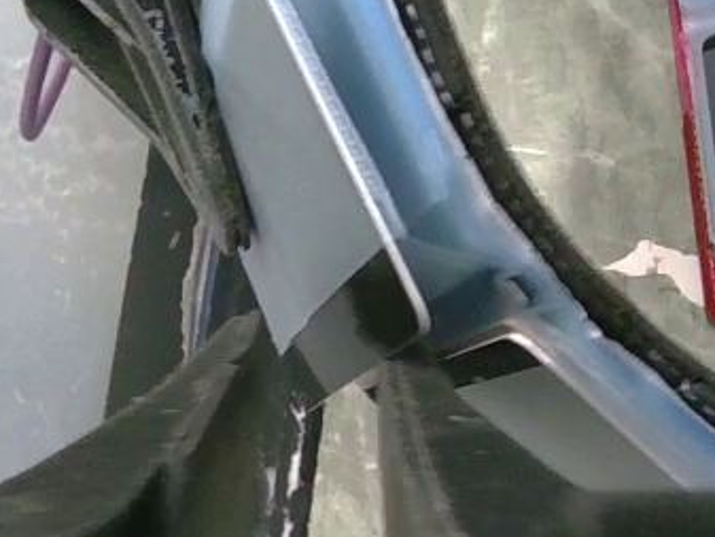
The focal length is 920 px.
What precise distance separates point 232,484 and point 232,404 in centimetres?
1.1

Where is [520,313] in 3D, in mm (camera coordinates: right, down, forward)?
(19, 5, 110)

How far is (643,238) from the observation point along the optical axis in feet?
0.822

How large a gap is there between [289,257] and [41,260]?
0.348 meters

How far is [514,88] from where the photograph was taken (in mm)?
291

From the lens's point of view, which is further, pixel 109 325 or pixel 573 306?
pixel 109 325

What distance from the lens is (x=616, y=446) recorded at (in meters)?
0.115

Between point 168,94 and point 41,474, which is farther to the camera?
point 168,94

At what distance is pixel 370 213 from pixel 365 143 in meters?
0.010

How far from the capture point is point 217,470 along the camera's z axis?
107 millimetres

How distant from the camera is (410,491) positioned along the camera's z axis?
8.3 centimetres

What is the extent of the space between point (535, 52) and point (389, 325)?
0.190 meters

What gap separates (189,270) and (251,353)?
248 mm

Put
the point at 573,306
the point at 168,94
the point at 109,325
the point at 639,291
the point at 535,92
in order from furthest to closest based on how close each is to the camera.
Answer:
the point at 109,325 > the point at 535,92 > the point at 639,291 > the point at 168,94 > the point at 573,306

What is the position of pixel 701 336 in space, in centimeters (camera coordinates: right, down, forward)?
(8.7, 1.7, 23.5)

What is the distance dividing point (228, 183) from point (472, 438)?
82 mm

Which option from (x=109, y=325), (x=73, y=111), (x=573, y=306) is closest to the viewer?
(x=573, y=306)

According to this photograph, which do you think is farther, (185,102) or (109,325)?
(109,325)

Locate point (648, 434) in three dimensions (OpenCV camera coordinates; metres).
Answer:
(0.034, 0.019, 0.109)

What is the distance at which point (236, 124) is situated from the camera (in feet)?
0.498

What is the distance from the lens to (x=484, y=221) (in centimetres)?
10.9

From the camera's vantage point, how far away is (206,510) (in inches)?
3.97

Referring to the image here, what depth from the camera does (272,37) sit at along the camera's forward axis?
0.400ft
